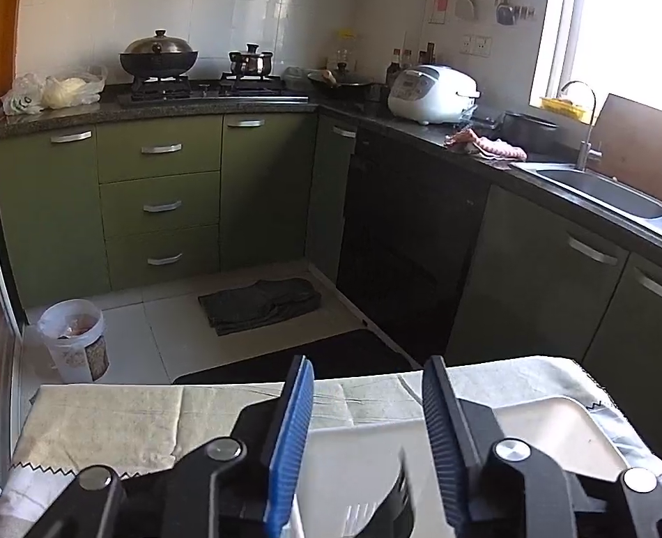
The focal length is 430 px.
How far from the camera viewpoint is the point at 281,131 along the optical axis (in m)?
1.625

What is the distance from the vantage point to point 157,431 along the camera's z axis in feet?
1.087

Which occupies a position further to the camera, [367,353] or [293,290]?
[293,290]

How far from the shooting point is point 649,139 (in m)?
1.021

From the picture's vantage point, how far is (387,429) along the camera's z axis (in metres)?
0.170

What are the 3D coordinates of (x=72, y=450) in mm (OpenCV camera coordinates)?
(-222, 152, 292)

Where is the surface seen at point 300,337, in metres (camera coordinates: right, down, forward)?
(-0.116, 0.259, 1.611)

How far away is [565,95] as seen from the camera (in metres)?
1.359

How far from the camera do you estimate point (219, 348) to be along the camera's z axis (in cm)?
151.8

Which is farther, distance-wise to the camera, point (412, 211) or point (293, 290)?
point (293, 290)

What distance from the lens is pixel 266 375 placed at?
1415mm

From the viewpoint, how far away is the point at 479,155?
1.043 metres

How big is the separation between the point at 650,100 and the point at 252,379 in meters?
1.692

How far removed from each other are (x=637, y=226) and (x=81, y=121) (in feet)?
5.324

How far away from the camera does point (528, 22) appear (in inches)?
52.51

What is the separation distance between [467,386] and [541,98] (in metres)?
1.428

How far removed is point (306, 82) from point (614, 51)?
1386mm

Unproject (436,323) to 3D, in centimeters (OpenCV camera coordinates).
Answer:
(32.5, 16.8, 129.2)

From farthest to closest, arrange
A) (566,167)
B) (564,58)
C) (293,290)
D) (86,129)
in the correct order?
1. (293,290)
2. (564,58)
3. (86,129)
4. (566,167)

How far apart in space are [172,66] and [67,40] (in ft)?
1.942

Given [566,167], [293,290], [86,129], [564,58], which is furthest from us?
[293,290]

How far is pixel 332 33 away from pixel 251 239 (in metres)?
1.214

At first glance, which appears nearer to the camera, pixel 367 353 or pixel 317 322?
pixel 367 353
